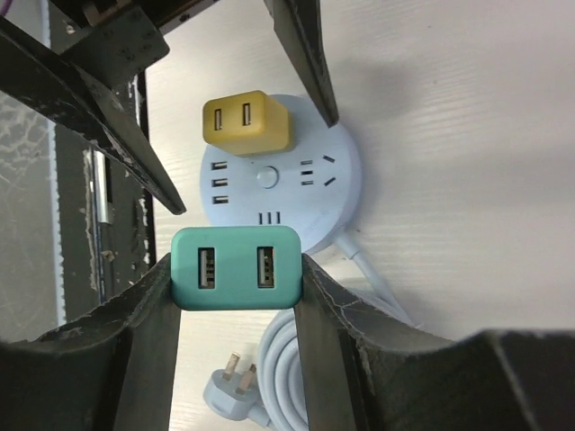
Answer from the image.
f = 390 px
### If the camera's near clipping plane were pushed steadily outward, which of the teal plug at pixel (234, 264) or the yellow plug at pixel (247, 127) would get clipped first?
the teal plug

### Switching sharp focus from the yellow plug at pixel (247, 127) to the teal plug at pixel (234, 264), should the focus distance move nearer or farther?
nearer

